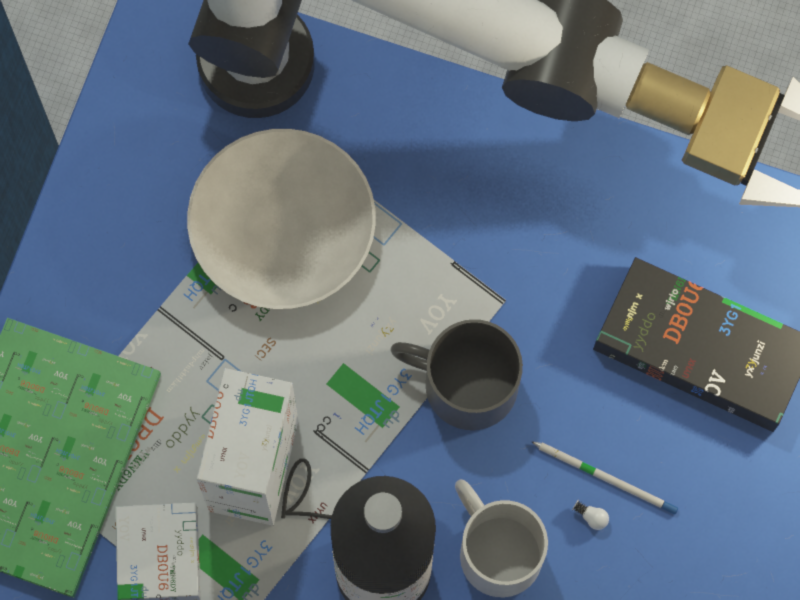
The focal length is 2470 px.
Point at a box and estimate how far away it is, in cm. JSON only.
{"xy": [702, 344], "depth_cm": 229.5}
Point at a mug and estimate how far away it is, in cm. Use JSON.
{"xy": [468, 373], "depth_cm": 231.8}
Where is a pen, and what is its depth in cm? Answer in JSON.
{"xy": [606, 477], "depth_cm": 229.2}
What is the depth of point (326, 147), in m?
2.340
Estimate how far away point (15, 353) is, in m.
2.309
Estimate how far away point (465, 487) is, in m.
2.230
